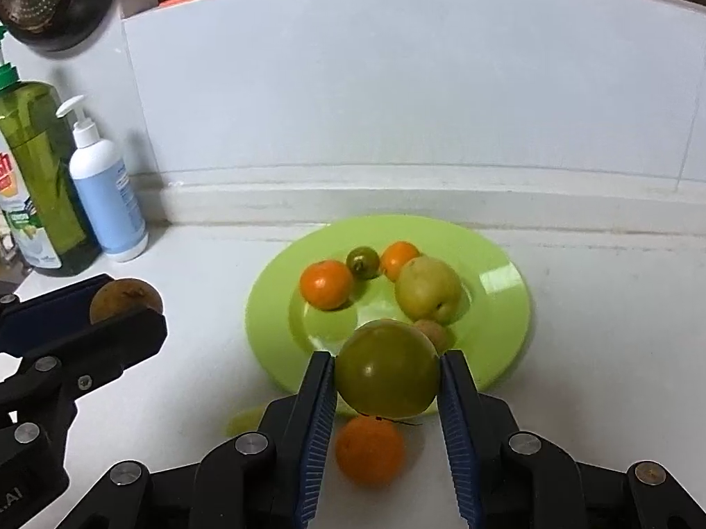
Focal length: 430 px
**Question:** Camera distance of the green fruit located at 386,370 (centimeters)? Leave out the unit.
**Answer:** 10.8

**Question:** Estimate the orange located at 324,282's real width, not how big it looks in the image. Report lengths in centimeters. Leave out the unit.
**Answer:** 4.2

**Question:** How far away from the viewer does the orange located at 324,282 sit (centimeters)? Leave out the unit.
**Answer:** 32.6

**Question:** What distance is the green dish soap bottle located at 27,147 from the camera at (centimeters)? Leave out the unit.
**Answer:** 31.2

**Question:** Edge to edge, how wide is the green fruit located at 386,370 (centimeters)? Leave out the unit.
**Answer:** 2.8

